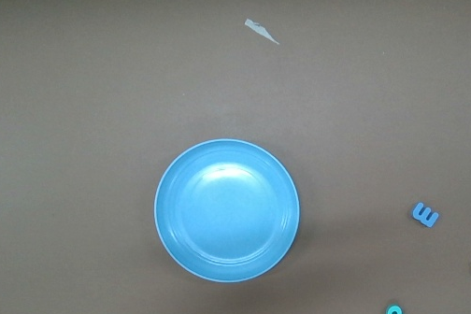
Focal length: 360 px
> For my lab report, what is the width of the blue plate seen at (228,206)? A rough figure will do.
195 millimeters.
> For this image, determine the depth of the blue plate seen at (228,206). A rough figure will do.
510 millimeters.
